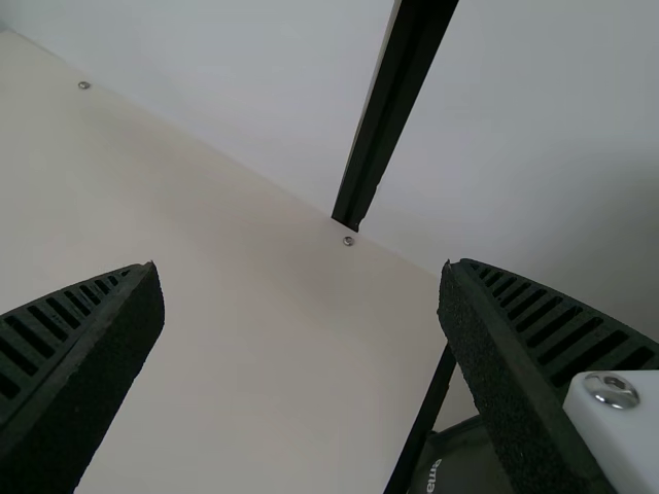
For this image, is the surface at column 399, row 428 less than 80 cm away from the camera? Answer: Yes
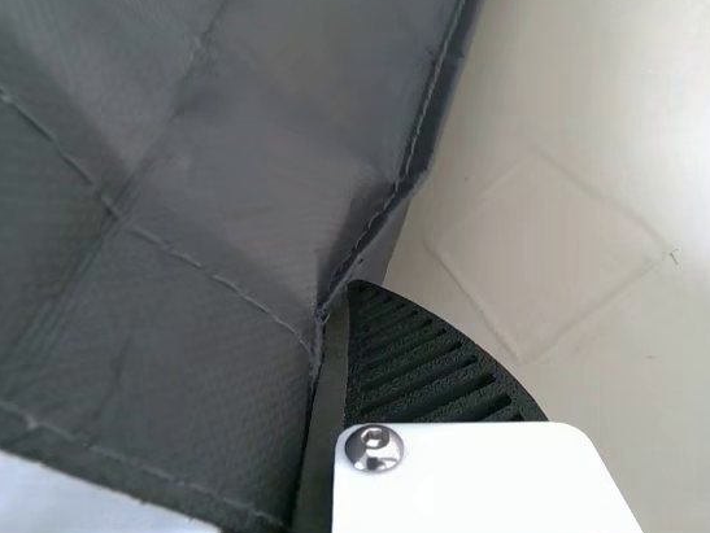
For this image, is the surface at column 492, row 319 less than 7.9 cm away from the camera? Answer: No
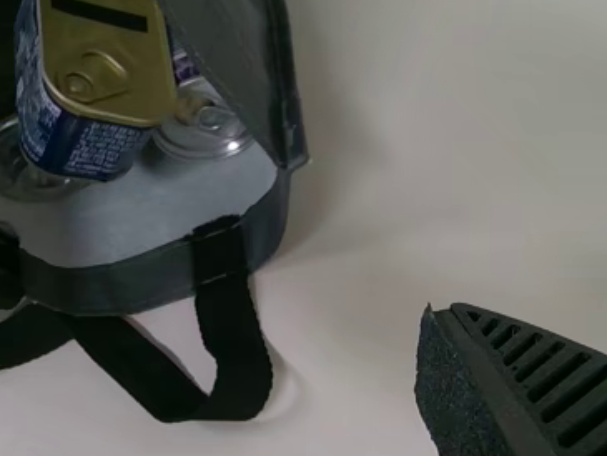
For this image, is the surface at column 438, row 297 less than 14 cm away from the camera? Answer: No
